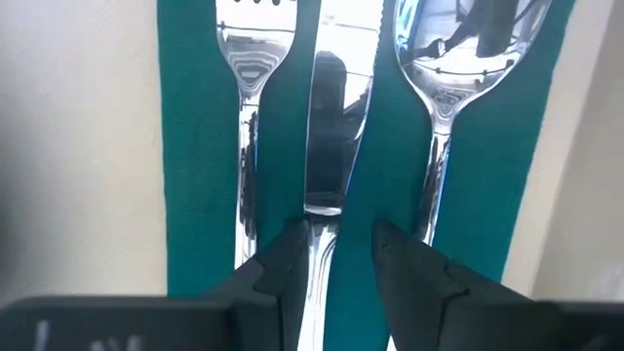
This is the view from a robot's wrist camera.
Measured from the fingertips, the fork at (255, 116) is 1.9 inches away.
The gap from the gripper tips to the green napkin at (195, 146) is around 2.2 inches.
The TCP reaches the knife at (327, 127) after a tool-frame translation of 0.2 inches left, 1.4 inches up and 0.1 inches forward.
The range from the camera to the spoon at (444, 67) is 3.7 inches.
The planar move that aligns the end effector with the spoon at (444, 67) is 1.2 inches right and 2.1 inches up.
